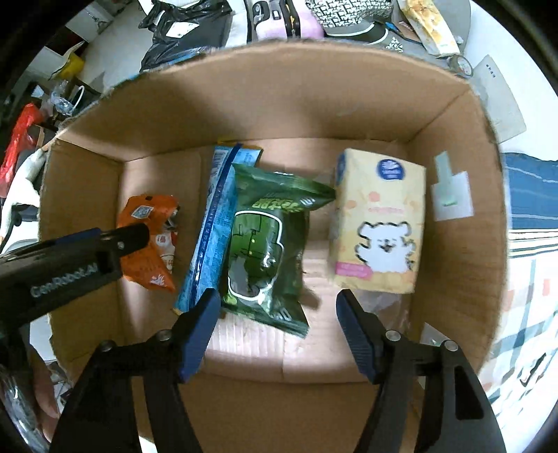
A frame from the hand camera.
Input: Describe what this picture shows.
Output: A black gripper is held over an open cardboard box containing a few colourful snack-like packets and a small yellow box, with assorted items around the outside.
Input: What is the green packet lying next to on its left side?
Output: It is next to a long blue packet.
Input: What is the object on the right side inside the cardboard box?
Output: A pale yellow box with a white cartoon animal
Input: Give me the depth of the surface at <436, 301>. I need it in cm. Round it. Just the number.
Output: 12
